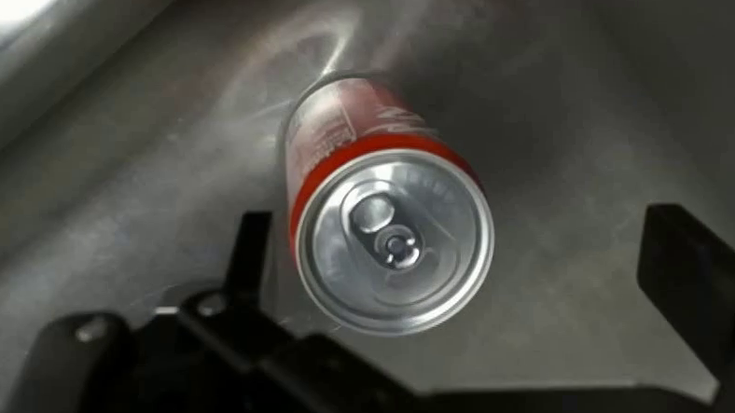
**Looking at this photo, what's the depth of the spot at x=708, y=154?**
Approx. 254 mm.

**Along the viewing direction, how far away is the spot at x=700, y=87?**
Approx. 219 mm.

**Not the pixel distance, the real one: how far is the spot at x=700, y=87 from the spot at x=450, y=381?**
Approx. 178 mm.

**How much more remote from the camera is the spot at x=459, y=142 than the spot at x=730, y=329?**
Approx. 158 mm.

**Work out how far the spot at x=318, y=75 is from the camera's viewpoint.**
Approx. 269 mm.

